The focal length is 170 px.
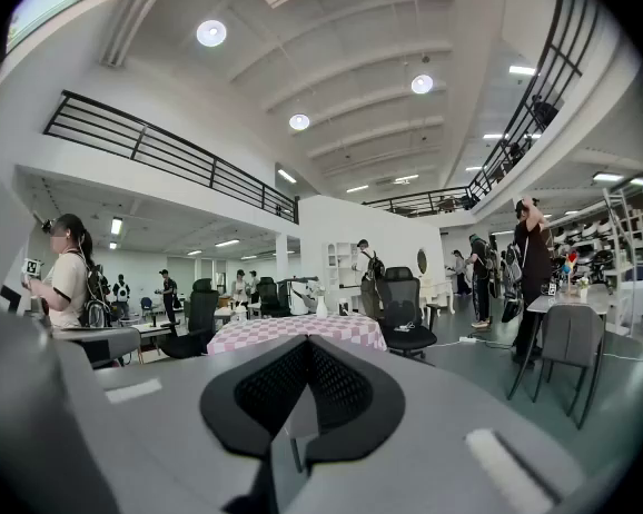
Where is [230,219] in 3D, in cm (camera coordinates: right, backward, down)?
(-178.9, -300.3, -74.3)

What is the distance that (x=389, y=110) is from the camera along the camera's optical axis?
387.3 cm

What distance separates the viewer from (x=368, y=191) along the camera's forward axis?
6.429 metres

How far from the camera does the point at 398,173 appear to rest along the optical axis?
19.471ft

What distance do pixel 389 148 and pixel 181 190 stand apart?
21.138 feet

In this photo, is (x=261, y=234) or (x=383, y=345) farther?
(x=261, y=234)

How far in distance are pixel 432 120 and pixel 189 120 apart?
6.551m

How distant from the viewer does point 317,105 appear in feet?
12.494

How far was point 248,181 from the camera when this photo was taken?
11.617 feet

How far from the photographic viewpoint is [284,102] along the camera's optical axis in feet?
11.900

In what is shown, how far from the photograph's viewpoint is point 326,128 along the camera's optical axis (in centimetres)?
469.7

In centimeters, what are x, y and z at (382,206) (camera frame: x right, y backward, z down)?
(214.2, -561.1, -177.3)

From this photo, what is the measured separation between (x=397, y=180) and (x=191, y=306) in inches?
284.23

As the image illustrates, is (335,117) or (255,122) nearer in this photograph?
(255,122)

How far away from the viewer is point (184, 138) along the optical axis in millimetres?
2156

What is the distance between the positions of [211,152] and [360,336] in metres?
4.072

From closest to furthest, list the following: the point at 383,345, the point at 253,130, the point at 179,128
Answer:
the point at 383,345 < the point at 179,128 < the point at 253,130
